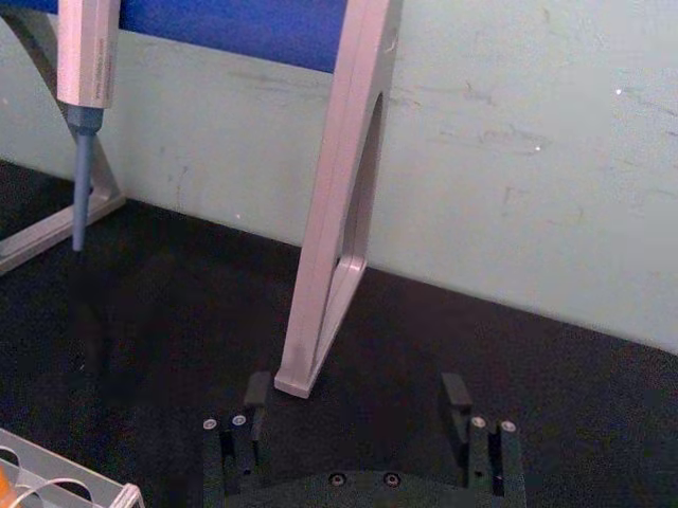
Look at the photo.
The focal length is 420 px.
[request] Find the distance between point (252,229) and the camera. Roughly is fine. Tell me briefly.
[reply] 18 in, roughly.
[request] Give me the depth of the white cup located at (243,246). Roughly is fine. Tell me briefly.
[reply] I can't answer that: there isn't a white cup in the photo.
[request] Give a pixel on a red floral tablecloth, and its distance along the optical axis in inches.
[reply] I can't tell, because I don't see any red floral tablecloth.
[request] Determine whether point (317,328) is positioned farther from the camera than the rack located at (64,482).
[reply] Yes
